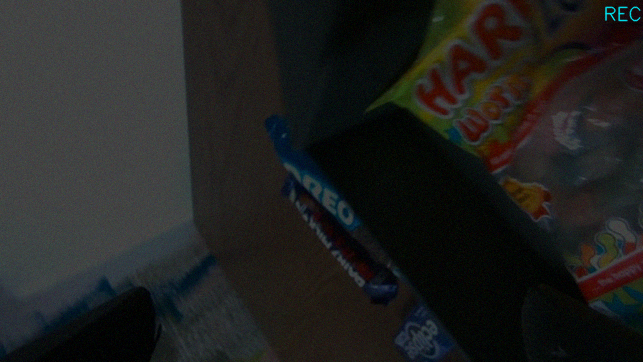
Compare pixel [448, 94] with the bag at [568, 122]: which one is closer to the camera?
I'd say the bag at [568, 122].

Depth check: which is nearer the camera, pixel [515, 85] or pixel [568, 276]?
The closer one is pixel [515, 85].

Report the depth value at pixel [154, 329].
Its depth is about 10.0 centimeters.

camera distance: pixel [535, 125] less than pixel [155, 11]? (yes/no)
Yes.

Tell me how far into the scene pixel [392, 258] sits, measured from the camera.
Roughly 17.5 centimeters from the viewpoint.

